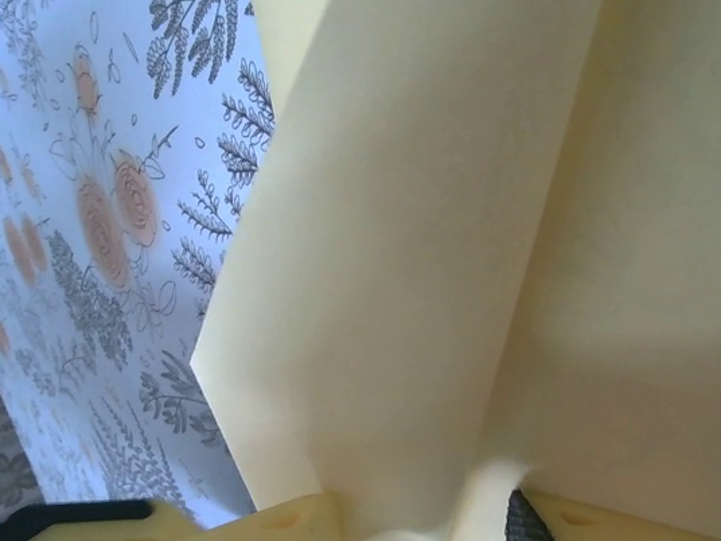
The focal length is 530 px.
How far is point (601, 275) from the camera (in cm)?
6.9
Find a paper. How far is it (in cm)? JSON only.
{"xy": [349, 349], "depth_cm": 8.3}
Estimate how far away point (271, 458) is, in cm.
9.7
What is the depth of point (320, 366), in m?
0.085
